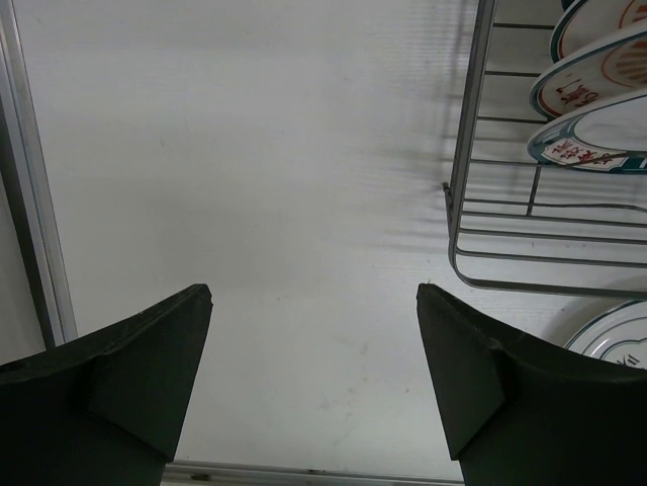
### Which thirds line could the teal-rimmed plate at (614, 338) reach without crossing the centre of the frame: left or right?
right

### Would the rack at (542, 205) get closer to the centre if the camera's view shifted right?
yes

